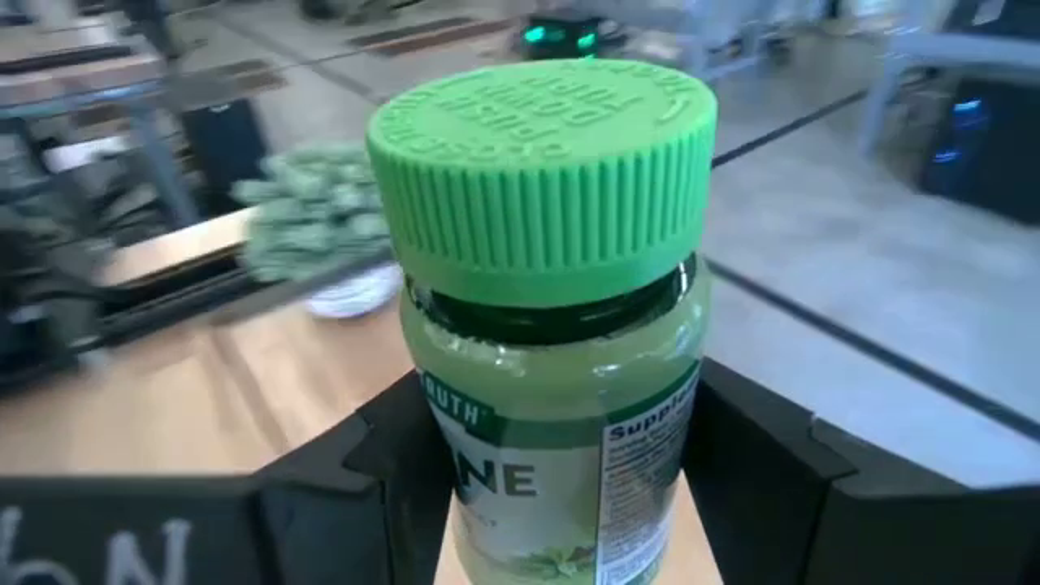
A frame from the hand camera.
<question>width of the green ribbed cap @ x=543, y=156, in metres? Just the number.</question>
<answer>0.038</answer>
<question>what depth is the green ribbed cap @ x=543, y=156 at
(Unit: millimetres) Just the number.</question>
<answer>53</answer>
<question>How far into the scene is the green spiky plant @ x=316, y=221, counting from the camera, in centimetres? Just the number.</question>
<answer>39.9</answer>
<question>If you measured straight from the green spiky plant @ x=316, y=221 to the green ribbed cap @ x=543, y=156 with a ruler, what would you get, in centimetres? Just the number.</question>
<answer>38.1</answer>
